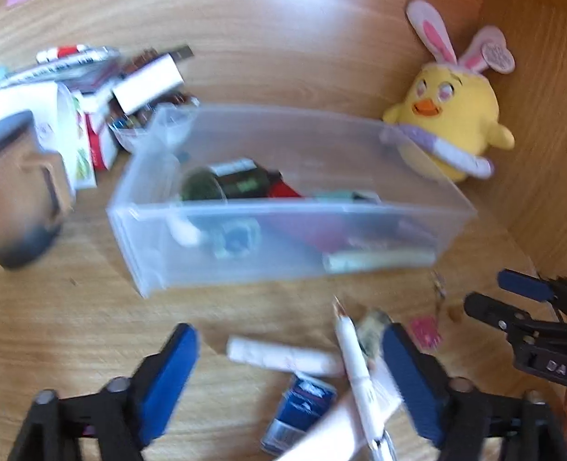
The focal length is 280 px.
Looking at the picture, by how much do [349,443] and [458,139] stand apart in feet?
1.10

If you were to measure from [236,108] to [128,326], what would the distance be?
21.3cm

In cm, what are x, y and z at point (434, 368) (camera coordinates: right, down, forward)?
(4.8, 4.3, 7.2)

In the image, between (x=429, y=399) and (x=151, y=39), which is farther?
(x=151, y=39)

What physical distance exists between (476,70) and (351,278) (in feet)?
1.15

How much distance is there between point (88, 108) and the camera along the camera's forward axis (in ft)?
0.70

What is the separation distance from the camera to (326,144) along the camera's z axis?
303 millimetres

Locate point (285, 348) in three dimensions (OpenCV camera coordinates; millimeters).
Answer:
(1, 69, 156)

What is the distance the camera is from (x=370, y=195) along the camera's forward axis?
0.988 feet

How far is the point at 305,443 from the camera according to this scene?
0.370ft

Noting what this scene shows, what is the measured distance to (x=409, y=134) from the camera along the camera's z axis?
0.31 metres

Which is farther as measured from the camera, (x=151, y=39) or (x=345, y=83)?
(x=345, y=83)

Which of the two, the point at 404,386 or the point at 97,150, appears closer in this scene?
the point at 404,386

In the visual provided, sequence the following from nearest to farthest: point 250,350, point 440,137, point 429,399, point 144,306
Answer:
1. point 429,399
2. point 250,350
3. point 144,306
4. point 440,137

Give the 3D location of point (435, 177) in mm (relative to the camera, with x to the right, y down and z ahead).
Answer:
(142, -52, 236)

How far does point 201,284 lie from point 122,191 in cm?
8.8

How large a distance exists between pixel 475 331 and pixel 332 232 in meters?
0.16

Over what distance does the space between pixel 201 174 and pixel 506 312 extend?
21.9 centimetres

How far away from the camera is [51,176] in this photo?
14.6 centimetres

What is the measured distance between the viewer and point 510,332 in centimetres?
12.6

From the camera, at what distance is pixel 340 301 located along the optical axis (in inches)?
7.97

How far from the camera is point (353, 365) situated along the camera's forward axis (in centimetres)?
14.3

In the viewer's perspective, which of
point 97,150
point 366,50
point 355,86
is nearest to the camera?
point 97,150
